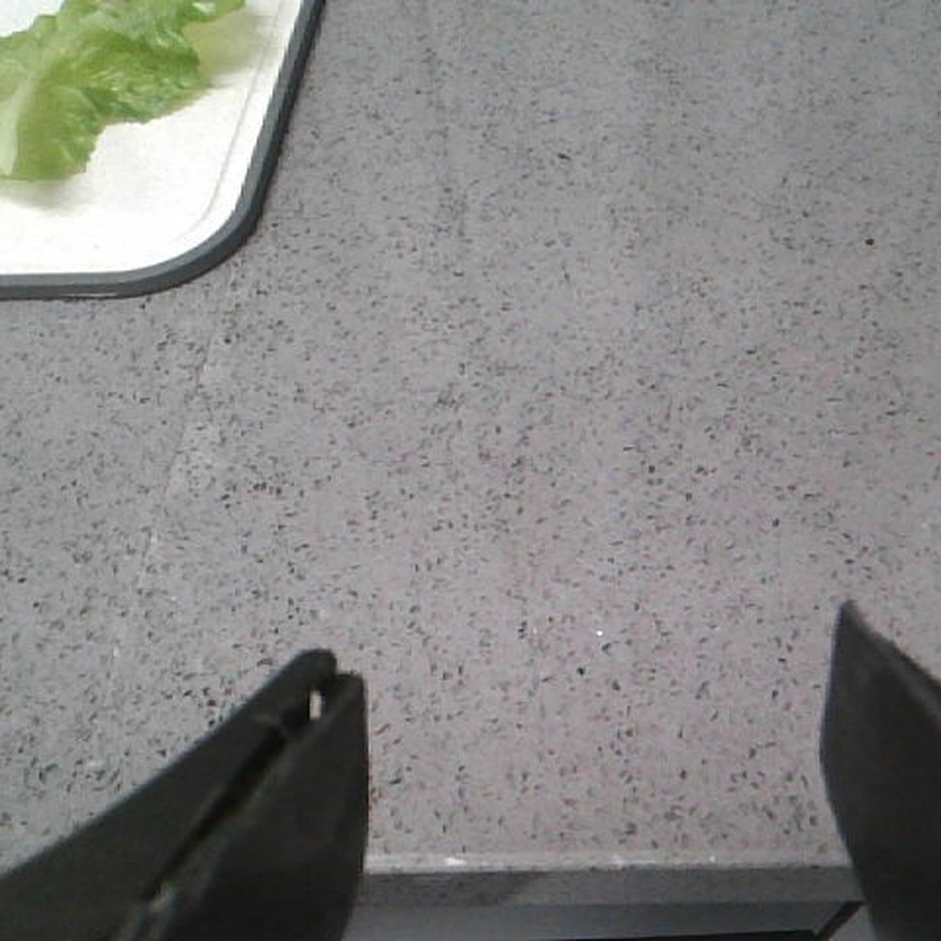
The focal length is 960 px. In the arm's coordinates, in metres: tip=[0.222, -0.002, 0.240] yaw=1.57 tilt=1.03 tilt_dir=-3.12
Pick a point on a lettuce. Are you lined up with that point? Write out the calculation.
Lettuce: at (77, 69)
Spot straight below the gripper: below the image
Error right in the image ≈ -0.212 m
Error up in the image ≈ 0.332 m
Image right, in the arm's axes = (cos(yaw), sin(yaw)) = (cos(1.57), sin(1.57)) = (0.001, 1.000)
Image up, in the arm's axes = (-sin(yaw), cos(yaw)) = (-1.000, 0.001)
Move = error right × image right + error up × image up = -0.212 × (0.001, 1.000) + 0.332 × (-1.000, 0.001) = (-0.332, -0.212) m
Target = tip + move = (0.222, -0.002) + (-0.332, -0.212) = (-0.110, -0.214) m
Distance to move = √((-0.332)² + (-0.212)²) = 0.394 m
Lined up (within 0.02 m)? 0.394 ≥ 0.02, so no
